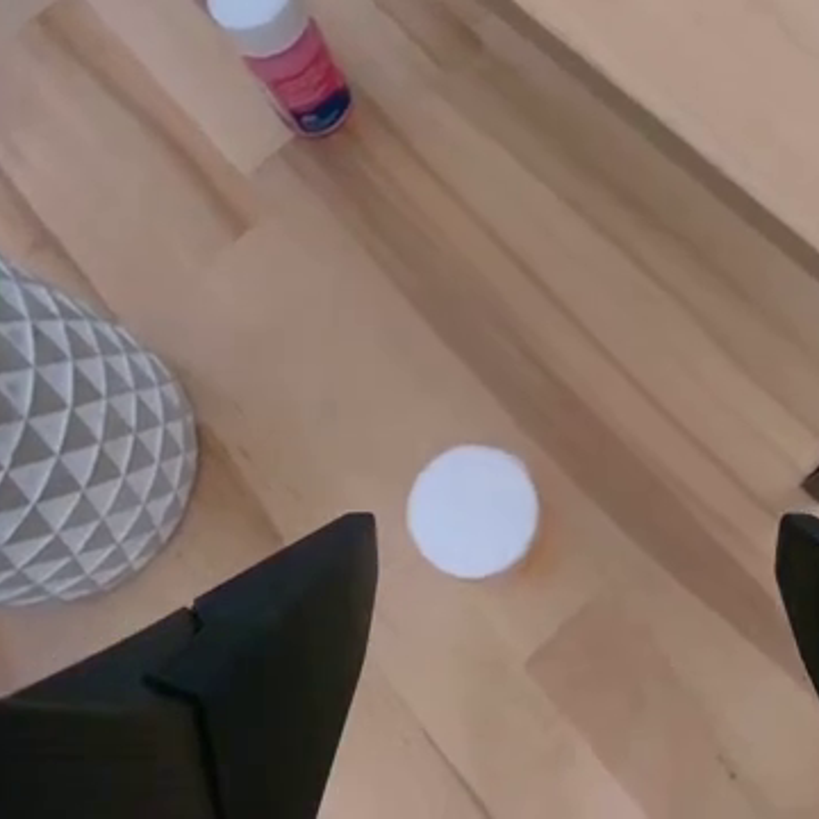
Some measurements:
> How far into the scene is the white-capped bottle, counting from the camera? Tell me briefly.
Maybe 251 millimetres.
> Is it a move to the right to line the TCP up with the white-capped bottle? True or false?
false
